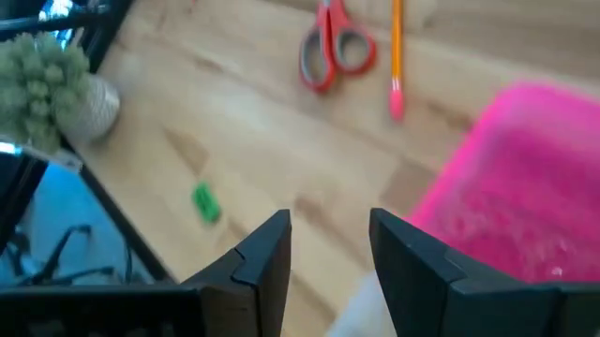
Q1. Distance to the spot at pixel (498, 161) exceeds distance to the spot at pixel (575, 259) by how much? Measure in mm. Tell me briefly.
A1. Something like 30 millimetres.

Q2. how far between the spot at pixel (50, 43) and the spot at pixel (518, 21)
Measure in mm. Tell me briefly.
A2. approx 494 millimetres

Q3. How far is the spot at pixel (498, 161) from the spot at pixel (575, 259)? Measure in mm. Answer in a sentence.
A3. I get 67 millimetres.

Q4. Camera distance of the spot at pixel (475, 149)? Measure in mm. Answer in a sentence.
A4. The camera is 206 millimetres from the spot at pixel (475, 149).

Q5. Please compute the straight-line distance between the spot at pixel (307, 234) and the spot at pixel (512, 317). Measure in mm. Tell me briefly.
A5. About 215 millimetres, straight-line.

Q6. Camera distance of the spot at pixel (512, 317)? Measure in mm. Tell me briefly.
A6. Roughly 44 millimetres.

